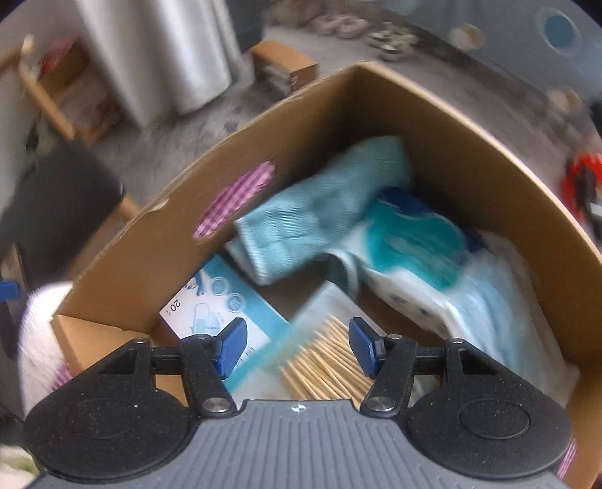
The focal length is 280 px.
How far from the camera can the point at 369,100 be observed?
201mm

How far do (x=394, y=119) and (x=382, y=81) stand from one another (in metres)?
0.033

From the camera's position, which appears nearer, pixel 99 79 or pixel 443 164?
pixel 443 164

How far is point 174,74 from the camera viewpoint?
0.733 metres

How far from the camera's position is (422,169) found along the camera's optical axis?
8.46 inches

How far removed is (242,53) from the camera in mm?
1014

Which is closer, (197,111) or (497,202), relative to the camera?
(497,202)

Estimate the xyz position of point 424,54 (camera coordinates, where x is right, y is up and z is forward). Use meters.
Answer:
(0.648, 1.052, 1.079)

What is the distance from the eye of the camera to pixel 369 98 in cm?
20.0

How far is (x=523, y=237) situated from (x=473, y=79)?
1427mm

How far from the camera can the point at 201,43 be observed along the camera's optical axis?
2.329ft

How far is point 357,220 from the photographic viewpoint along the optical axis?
207mm

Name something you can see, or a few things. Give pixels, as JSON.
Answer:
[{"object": "cardboard box", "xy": [470, 124]}, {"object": "blue-green towel", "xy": [316, 222]}]

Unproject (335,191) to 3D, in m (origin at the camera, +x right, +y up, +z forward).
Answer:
(0.027, 0.049, 0.205)

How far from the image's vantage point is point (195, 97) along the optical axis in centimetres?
85.2

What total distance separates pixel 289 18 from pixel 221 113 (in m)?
0.902

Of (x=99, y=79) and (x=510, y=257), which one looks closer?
(x=510, y=257)

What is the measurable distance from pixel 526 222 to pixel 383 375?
0.194m
